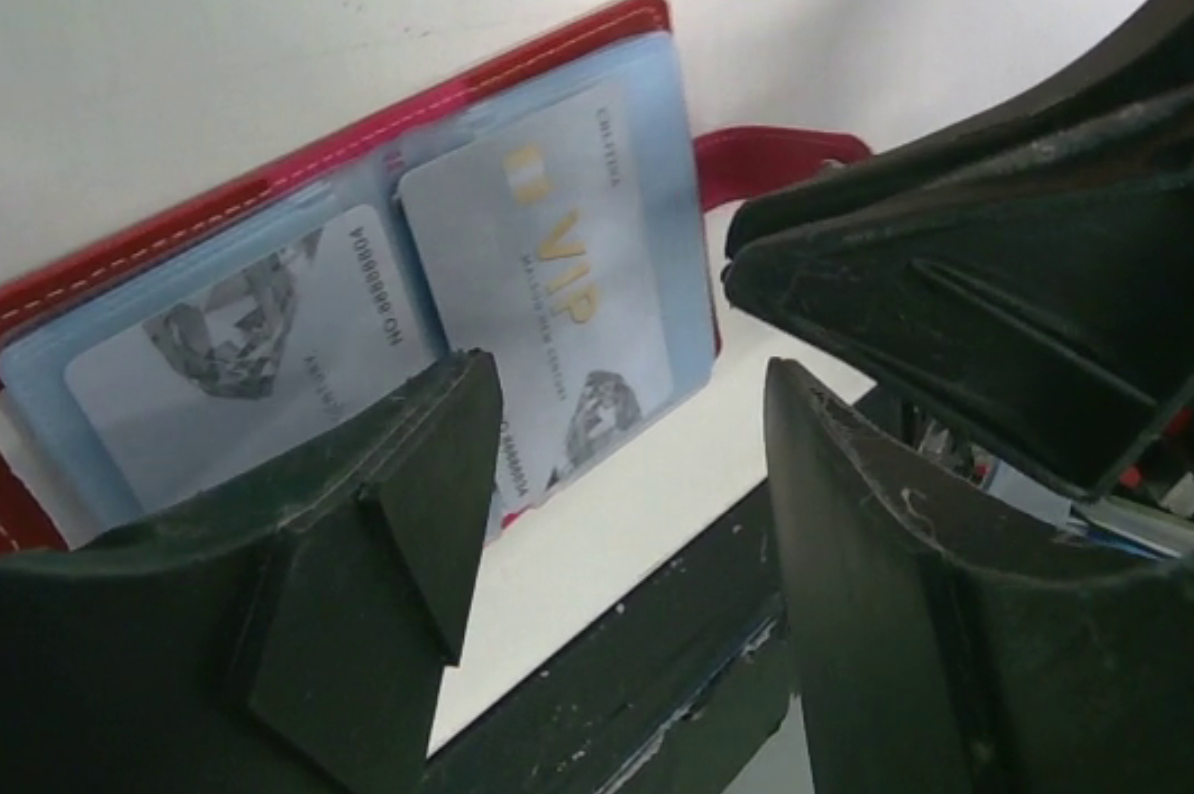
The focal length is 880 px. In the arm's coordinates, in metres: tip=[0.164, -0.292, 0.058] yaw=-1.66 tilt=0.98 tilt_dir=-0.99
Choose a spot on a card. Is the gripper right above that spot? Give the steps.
Card: at (526, 218)
Going straight down, the gripper lands at: (465, 301)
Error right in the picture ≈ 0.016 m
Error up in the picture ≈ 0.013 m
Picture right, in the arm's axes = (cos(yaw), sin(yaw)) = (cos(-1.66), sin(-1.66)) = (-0.089, -0.996)
Picture up, in the arm's axes = (-sin(yaw), cos(yaw)) = (0.996, -0.089)
Move = error right × picture right + error up × picture up = 0.016 × (-0.089, -0.996) + 0.013 × (0.996, -0.089) = (0.012, -0.017) m
New position = tip + move = (0.164, -0.292) + (0.012, -0.017) = (0.176, -0.309) m
Distance to move = √(0.012² + (-0.017)²) = 0.021 m
Lined up (within 0.02 m)? 0.021 ≥ 0.02, so no
